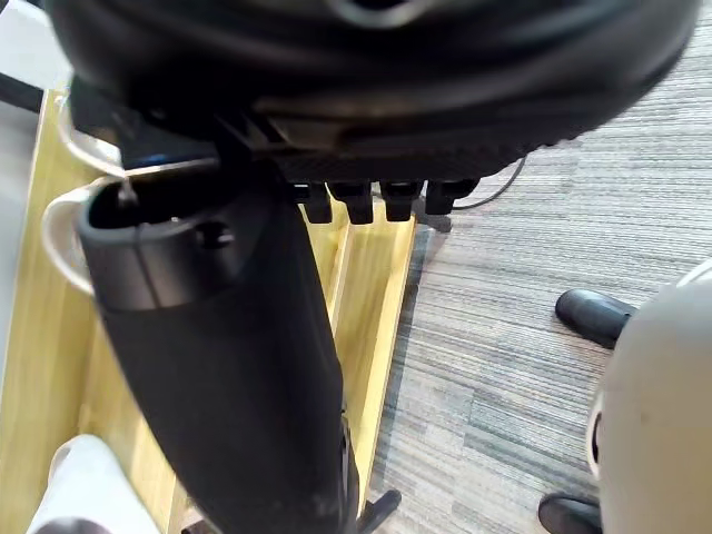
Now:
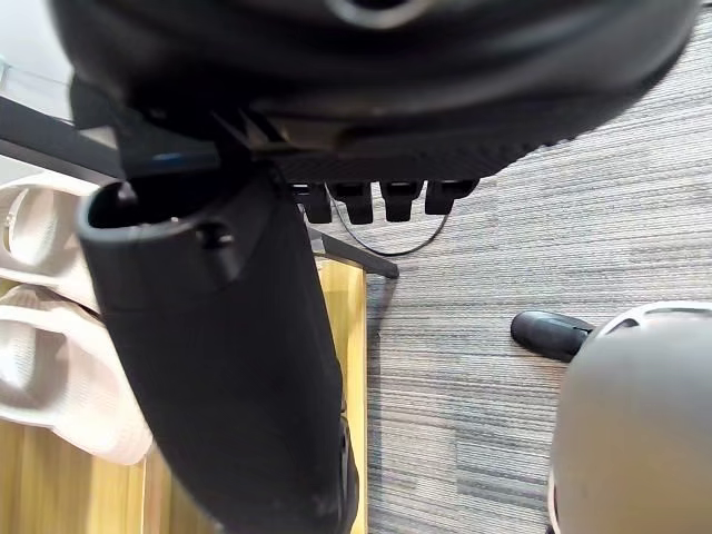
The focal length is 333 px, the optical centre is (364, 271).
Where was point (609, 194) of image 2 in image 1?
[706, 176]
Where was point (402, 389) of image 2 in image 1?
[429, 342]
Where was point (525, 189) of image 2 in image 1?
[612, 156]
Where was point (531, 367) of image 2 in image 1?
[567, 346]
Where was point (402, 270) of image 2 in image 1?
[454, 226]
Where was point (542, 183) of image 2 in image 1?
[634, 151]
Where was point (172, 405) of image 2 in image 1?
on the gripper
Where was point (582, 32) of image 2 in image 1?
on the gripper
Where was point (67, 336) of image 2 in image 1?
hidden
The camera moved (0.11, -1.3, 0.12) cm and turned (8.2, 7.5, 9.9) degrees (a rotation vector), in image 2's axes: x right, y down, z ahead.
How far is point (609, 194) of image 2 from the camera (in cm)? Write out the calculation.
Match in image 1: (706, 176)
Lens distortion: small
Corrected for the turn = (706, 176) rotated by (-8.2, -7.5, -9.9) degrees = (603, 188)
Parallax in x = 603 - 609 = -6 px, too small to triangulate
Estimated depth ≈ 51.3 cm
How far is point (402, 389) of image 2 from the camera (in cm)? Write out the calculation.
Match in image 1: (429, 342)
Lens distortion: small
Corrected for the turn = (429, 342) rotated by (-8.2, -7.5, -9.9) degrees = (402, 383)
Parallax in y = 383 - 389 = -6 px, too small to triangulate
Estimated depth ≈ 61.2 cm
